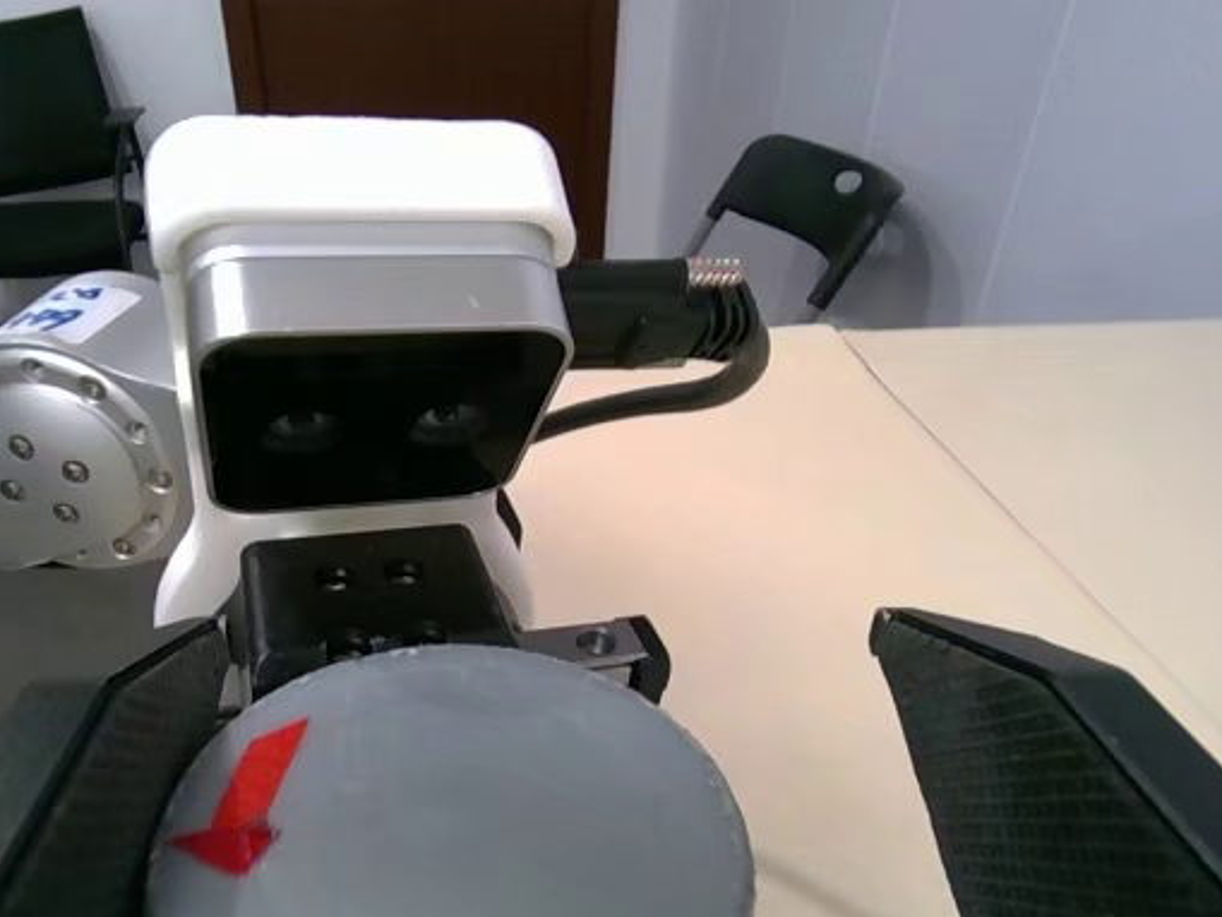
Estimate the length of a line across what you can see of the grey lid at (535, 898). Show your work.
Real size ≈ 4.6 cm
Opposite edges: (150, 898), (752, 898)
Apparent size = 752 − 150 = 602 px
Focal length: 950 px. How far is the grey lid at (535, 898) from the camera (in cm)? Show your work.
Depth = focal length × real size / apparent size = 950 × 4.6 / 602 = 7.3 cm
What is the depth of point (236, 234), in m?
0.098
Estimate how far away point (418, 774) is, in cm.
7.7
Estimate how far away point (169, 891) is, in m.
0.072
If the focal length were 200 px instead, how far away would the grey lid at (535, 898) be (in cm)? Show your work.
Depth = focal length × real size / apparent size = 200 × 4.6 / 602 = 1.5 cm
